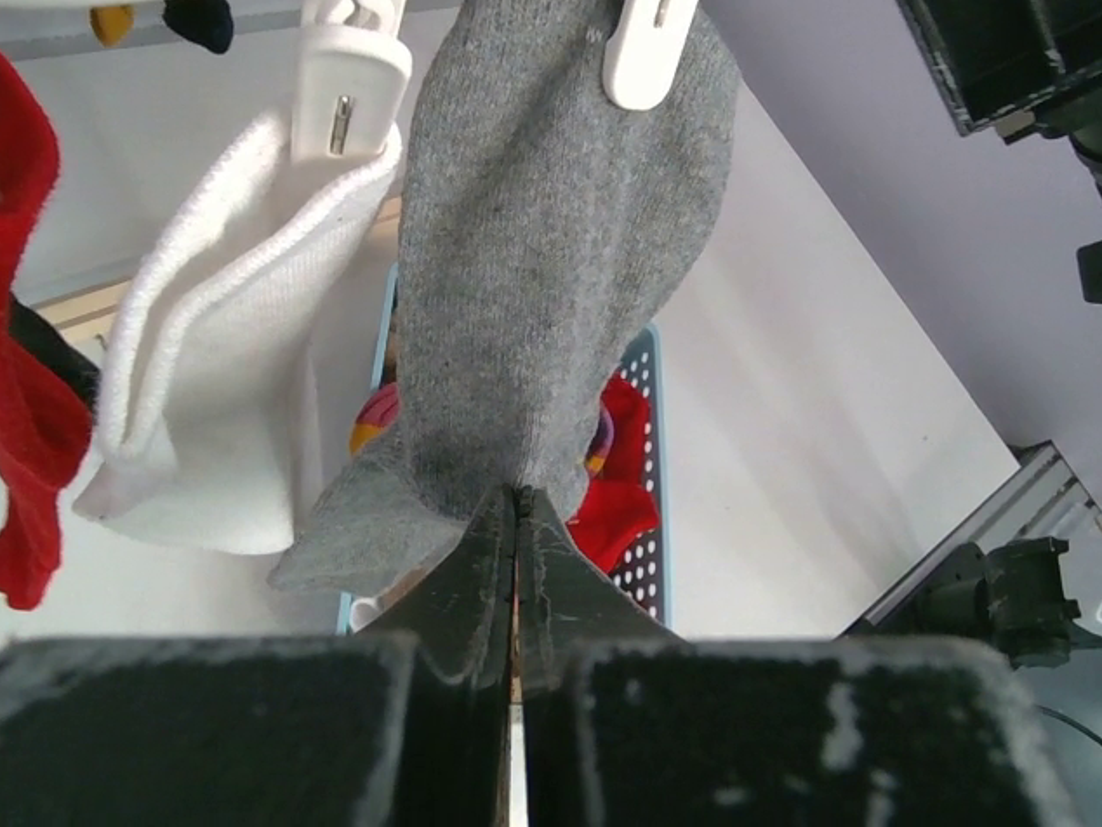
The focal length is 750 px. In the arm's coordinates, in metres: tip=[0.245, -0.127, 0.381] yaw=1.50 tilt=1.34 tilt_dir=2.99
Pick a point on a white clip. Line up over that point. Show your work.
White clip: at (643, 49)
Spot straight below the gripper: (315, 683)
Offset right in the picture ≈ 0.002 m
Offset up in the picture ≈ 0.065 m
Picture right, in the arm's axes = (cos(yaw), sin(yaw)) = (cos(1.50), sin(1.50)) = (0.071, 0.997)
Picture up, in the arm's axes = (-sin(yaw), cos(yaw)) = (-0.997, 0.071)
Move = offset right × picture right + offset up × picture up = 0.002 × (0.071, 0.997) + 0.065 × (-0.997, 0.071) = (-0.065, 0.007) m
Goal = tip + move = (0.245, -0.127) + (-0.065, 0.007) = (0.180, -0.120) m
Distance to move = √((-0.065)² + 0.007²) = 0.065 m
Lined up before moving (within 0.02 m)? 0.065 ≥ 0.02, so no
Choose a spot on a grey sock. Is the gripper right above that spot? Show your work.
Grey sock: at (562, 185)
Spot straight below the gripper: (315, 683)
Offset right in the picture ≈ -0.005 m, after correcting for the viewing angle (in raw pixels, the point is right of the landing spot)
Offset up in the picture ≈ 0.049 m
Picture right, in the arm's axes = (cos(yaw), sin(yaw)) = (cos(1.50), sin(1.50)) = (0.071, 0.997)
Picture up, in the arm's axes = (-sin(yaw), cos(yaw)) = (-0.997, 0.071)
Move = offset right × picture right + offset up × picture up = -0.005 × (0.071, 0.997) + 0.049 × (-0.997, 0.071) = (-0.049, -0.002) m
Goal = tip + move = (0.245, -0.127) + (-0.049, -0.002) = (0.196, -0.129) m
Distance to move = √((-0.049)² + (-0.002)²) = 0.049 m
Lined up (within 0.02 m)? 0.049 ≥ 0.02, so no
